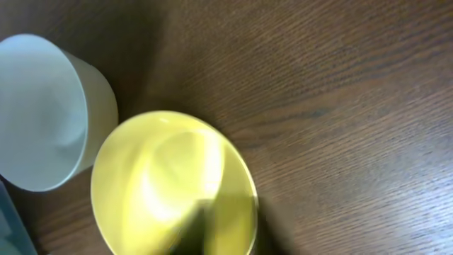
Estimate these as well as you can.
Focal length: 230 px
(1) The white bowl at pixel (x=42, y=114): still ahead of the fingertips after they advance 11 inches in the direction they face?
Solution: No
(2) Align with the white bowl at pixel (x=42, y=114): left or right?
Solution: left
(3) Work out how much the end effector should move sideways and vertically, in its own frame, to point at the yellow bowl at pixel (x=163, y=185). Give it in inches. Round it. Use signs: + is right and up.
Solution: (-2, -2)
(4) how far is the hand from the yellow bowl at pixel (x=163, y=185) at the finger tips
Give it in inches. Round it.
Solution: 4
